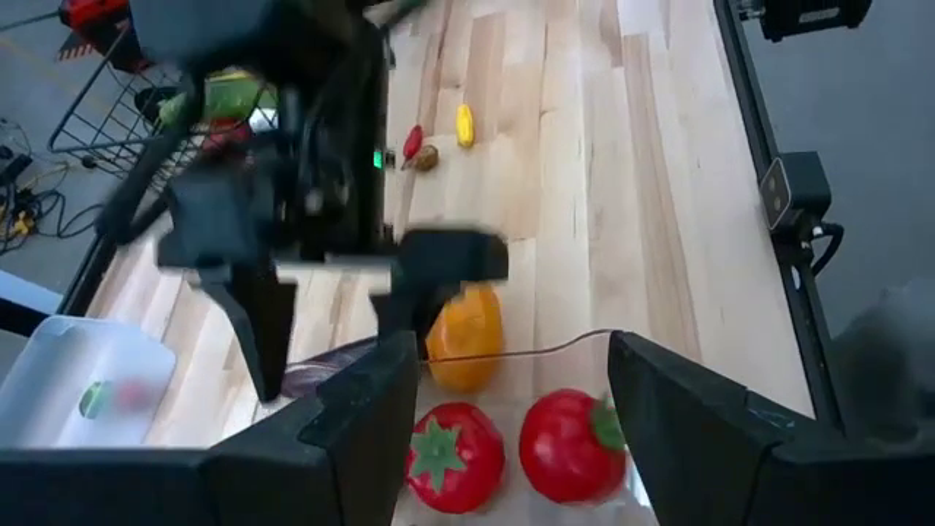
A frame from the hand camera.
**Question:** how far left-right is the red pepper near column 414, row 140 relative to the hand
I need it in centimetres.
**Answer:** 7.4 cm left

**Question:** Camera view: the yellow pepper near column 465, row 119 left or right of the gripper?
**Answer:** left

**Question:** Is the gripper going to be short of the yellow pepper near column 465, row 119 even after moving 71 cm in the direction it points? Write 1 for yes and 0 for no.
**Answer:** 0

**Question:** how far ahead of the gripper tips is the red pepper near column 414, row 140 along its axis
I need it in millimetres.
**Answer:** 432 mm

